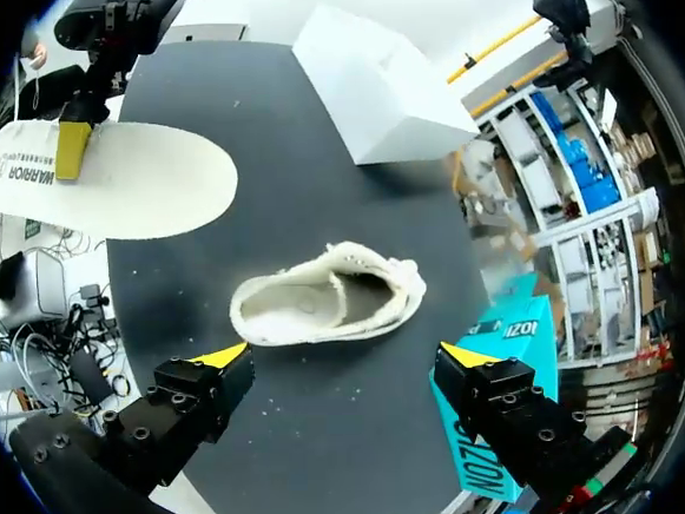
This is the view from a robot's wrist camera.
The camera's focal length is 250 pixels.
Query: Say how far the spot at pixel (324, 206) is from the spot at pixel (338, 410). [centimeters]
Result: approx. 29.1 centimeters
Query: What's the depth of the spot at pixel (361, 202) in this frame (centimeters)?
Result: approx. 40.2 centimeters
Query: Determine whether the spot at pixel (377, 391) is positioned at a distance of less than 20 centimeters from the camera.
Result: no
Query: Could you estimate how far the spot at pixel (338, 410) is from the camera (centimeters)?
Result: approx. 28.8 centimeters
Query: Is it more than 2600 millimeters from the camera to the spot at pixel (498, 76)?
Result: no
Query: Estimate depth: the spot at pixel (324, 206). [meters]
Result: approx. 0.364 meters
